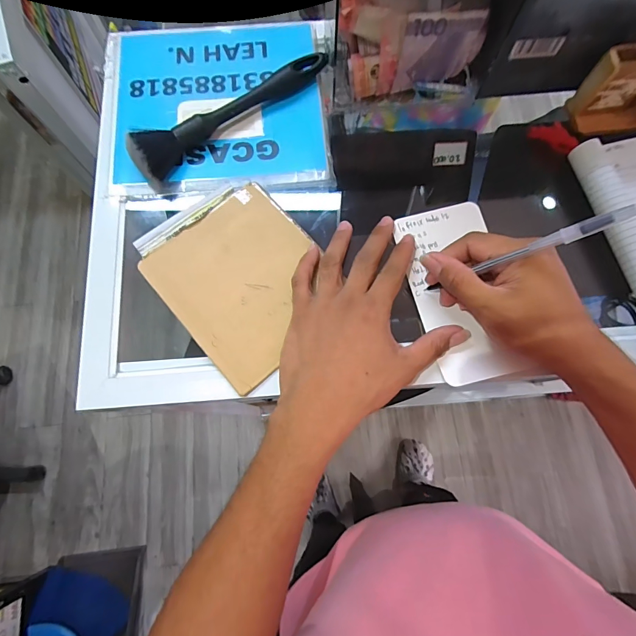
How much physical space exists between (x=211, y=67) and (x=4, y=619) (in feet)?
4.345

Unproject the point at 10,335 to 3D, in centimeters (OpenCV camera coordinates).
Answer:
(-109.4, 6.2, 134.5)

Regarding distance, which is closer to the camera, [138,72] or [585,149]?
[585,149]

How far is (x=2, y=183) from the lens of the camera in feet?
4.973

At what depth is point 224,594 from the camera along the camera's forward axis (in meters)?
0.251

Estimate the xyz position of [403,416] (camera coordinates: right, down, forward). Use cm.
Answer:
(29.6, 34.0, 130.6)

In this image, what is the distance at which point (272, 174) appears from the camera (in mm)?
371

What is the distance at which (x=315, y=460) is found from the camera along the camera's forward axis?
0.861ft

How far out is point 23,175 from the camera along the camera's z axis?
4.886 ft

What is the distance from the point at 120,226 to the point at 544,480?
1399mm

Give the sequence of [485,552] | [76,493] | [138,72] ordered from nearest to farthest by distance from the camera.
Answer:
[485,552], [138,72], [76,493]

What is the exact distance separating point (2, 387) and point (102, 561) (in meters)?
0.681

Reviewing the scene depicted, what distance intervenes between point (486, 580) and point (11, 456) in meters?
1.534

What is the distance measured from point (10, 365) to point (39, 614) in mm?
776

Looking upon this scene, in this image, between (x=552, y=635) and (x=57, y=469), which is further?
(x=57, y=469)

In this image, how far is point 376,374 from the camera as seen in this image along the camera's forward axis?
280 mm

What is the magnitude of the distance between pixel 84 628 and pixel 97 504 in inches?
12.67

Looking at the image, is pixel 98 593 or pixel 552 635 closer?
pixel 552 635

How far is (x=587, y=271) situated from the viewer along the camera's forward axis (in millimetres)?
368

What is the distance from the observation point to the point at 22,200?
1479mm

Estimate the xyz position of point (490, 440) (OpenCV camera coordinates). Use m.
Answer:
(0.582, 0.413, 1.278)

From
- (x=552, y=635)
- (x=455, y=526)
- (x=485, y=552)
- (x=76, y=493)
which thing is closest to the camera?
(x=552, y=635)

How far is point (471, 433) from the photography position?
1291mm
